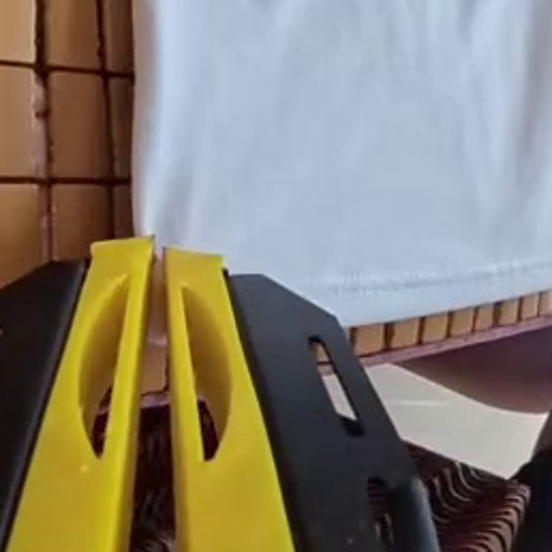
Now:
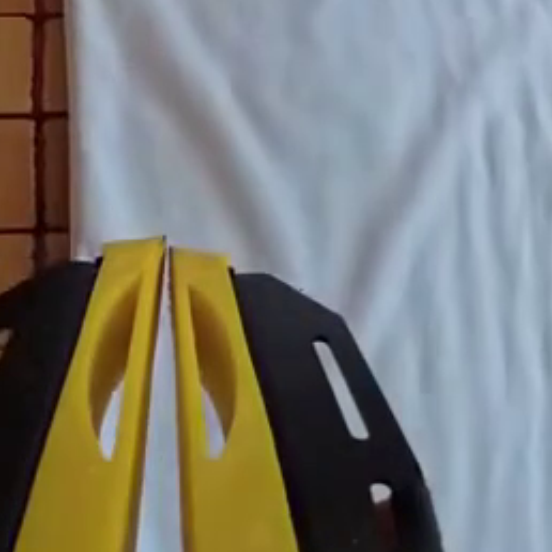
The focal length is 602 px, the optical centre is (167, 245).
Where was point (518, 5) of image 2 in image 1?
out of view
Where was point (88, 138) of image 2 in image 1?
out of view
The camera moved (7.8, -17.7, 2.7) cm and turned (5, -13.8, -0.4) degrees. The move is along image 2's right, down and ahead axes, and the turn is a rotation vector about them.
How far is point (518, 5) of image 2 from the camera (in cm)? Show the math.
Match in image 1: out of view, so can't triangulate
Depth by eye ~ 27.6 cm
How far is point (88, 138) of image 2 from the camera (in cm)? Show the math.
Match in image 1: out of view, so can't triangulate
Depth by eye ~ 22.0 cm
